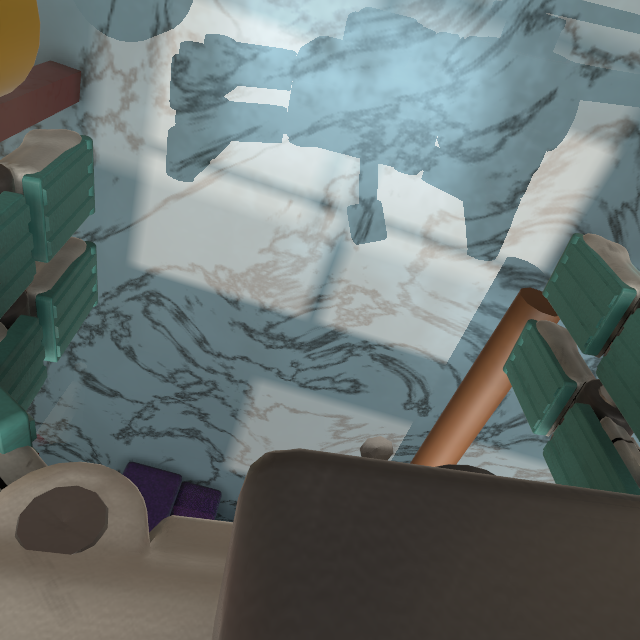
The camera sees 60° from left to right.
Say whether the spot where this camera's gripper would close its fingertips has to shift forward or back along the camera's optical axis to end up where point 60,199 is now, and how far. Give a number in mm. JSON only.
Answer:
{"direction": "back", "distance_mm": 32}

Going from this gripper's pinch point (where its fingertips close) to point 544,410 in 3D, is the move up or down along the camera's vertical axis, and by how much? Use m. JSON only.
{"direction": "down", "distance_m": 0.038}

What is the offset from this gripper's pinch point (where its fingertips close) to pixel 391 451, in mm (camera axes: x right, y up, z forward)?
(3, -23, -112)

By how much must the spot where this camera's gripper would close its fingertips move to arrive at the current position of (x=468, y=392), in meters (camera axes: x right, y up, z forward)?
(0.054, -0.041, 0.055)

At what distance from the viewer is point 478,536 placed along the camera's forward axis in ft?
0.102

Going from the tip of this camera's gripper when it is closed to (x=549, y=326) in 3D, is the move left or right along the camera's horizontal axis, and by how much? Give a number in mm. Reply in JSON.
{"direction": "right", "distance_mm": 63}

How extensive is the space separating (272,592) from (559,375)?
129 mm

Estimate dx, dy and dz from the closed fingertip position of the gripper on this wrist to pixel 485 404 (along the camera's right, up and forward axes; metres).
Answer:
(0.059, -0.045, 0.054)

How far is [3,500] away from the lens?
5.2 cm

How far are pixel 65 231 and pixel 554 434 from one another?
12.4 centimetres

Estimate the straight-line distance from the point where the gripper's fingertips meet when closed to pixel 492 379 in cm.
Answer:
8.4

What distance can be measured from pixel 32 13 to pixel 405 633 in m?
0.132

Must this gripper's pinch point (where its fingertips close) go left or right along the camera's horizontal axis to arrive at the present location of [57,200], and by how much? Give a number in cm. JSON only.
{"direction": "left", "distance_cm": 5.6}

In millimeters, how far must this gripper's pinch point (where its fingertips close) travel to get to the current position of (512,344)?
78

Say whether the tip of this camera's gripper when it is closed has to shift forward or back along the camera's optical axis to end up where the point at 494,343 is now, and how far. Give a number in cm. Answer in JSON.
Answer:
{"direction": "forward", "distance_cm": 4.4}

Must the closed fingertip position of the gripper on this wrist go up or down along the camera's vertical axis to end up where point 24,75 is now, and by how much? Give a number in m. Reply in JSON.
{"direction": "up", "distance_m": 0.039}

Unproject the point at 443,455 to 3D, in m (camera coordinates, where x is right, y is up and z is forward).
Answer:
(0.049, -0.054, 0.220)

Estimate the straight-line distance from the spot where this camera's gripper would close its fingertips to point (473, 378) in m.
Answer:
0.084

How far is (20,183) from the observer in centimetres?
10.7

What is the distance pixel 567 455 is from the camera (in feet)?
0.426
